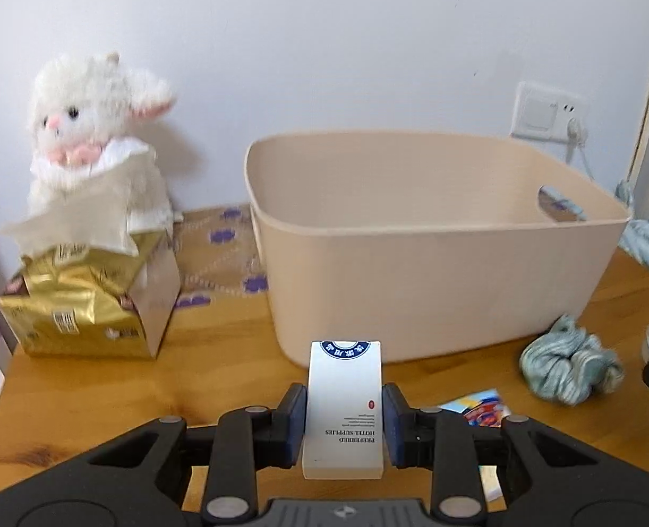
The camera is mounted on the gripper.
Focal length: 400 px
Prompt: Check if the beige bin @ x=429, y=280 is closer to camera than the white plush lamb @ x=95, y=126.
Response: Yes.

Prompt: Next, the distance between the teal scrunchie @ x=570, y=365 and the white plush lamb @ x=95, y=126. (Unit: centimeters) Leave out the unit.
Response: 44.0

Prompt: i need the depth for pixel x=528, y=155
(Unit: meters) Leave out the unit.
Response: 0.377

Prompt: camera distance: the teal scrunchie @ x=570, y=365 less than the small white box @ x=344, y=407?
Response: No.

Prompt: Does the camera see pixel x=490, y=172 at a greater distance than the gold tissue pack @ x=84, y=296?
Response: Yes.

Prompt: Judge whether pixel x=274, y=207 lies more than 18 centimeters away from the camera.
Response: Yes.

